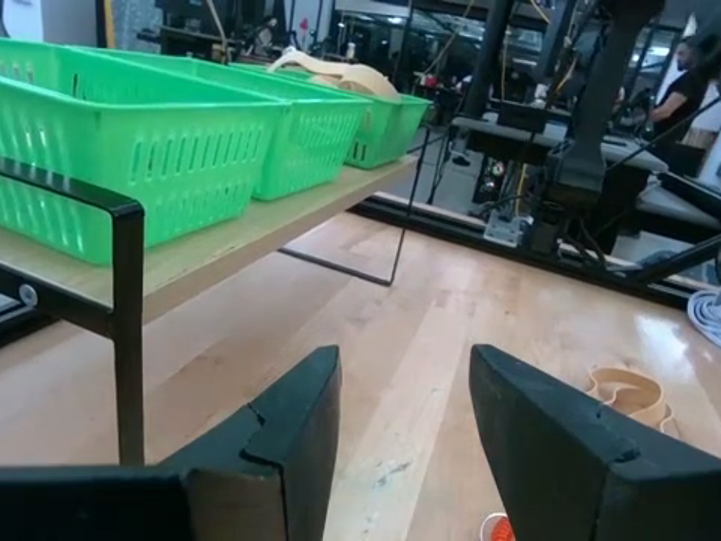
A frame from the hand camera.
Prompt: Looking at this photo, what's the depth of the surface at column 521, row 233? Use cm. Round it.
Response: The surface at column 521, row 233 sits about 71cm away.

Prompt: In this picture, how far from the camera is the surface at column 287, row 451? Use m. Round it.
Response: The depth is 0.06m.

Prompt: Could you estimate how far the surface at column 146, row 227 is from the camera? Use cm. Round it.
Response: Around 18cm.

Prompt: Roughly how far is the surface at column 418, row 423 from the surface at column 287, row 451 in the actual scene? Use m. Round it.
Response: The distance is about 0.30m.

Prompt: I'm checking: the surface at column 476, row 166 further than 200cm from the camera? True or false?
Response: False

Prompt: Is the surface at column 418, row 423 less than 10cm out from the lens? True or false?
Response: False

